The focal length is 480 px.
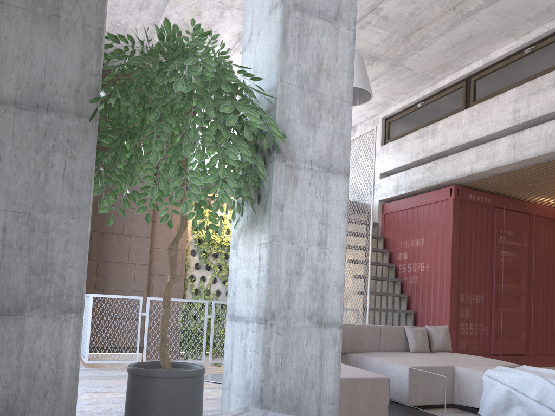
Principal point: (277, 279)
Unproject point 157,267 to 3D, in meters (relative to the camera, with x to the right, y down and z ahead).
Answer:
(-2.25, -0.23, 8.91)

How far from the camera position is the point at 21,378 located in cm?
165

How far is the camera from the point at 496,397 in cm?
438

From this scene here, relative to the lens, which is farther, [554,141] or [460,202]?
[460,202]

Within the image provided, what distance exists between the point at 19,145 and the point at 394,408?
392 centimetres

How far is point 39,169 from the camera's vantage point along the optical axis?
5.56 feet

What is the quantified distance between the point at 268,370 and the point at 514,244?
806cm

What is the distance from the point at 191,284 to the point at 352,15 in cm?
731

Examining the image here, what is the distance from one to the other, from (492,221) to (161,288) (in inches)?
244

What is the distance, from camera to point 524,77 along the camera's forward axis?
23.1 ft

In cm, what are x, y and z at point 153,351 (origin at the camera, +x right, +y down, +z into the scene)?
(-230, 134, 883)

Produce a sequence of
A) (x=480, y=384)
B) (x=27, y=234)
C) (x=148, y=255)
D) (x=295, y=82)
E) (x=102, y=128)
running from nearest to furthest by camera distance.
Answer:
(x=27, y=234) < (x=102, y=128) < (x=295, y=82) < (x=480, y=384) < (x=148, y=255)

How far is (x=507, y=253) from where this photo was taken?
28.3 feet

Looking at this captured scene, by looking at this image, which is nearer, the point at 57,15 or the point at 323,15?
the point at 57,15

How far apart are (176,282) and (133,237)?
1167 mm

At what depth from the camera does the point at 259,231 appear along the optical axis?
2.20 m

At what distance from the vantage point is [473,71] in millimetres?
7804

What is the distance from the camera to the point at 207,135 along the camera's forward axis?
72.9 inches

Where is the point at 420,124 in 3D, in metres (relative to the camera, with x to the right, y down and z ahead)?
(2.69, -2.92, 8.95)

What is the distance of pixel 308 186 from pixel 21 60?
1213 mm

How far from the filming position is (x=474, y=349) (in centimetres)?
825

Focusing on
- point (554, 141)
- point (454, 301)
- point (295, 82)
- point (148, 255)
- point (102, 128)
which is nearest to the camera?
point (102, 128)

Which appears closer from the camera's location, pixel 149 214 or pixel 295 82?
pixel 295 82
